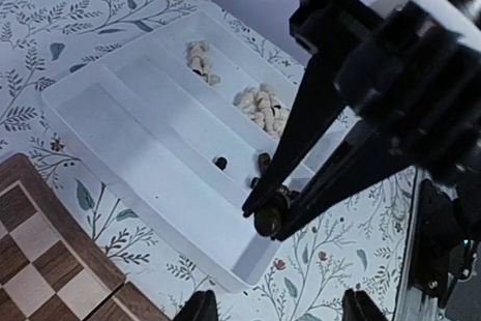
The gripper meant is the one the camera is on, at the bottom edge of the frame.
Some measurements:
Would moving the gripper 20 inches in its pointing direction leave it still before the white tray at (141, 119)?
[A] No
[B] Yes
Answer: A
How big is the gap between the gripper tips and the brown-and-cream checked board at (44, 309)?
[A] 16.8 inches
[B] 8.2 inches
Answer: B
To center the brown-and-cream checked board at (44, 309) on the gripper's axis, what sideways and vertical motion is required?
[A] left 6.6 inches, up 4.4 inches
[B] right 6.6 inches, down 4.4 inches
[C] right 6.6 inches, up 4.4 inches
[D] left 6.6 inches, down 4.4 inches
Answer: D
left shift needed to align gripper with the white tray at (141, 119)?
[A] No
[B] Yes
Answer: B
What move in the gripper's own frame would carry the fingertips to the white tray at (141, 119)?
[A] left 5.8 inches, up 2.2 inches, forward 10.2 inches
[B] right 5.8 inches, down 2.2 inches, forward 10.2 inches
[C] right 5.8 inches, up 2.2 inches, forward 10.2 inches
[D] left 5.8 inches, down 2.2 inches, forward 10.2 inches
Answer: D
